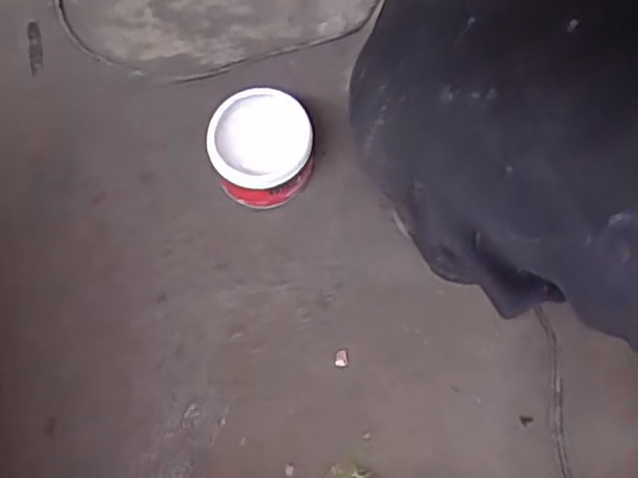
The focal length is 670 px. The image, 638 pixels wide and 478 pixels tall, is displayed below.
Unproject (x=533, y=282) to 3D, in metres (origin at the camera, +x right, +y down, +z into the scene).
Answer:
(0.114, 0.023, 0.372)

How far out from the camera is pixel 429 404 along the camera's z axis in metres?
0.685

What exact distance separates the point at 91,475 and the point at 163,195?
12.06 inches

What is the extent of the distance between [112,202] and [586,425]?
21.70 inches

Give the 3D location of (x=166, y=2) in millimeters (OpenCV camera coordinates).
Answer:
(-192, -296, 829)

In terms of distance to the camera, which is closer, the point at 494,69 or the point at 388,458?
the point at 494,69

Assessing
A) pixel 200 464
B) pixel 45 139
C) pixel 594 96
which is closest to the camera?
pixel 594 96

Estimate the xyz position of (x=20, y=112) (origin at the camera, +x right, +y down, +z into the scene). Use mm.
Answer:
(-361, -154, 788)

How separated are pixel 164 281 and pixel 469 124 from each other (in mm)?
513

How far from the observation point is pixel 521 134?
269mm

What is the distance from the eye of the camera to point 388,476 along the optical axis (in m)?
0.664

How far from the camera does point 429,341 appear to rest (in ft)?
2.291

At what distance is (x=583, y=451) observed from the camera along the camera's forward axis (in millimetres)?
690

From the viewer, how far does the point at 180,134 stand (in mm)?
775

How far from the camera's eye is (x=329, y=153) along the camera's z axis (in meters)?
0.775

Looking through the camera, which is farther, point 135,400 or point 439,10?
point 135,400

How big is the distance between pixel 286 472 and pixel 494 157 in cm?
48.2

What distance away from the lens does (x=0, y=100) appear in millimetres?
826

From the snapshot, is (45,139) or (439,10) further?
(45,139)

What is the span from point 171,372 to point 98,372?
82 millimetres

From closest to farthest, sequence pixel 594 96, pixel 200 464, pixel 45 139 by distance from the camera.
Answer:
pixel 594 96
pixel 200 464
pixel 45 139

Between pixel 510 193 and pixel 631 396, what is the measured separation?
499mm

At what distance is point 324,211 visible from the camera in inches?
29.51
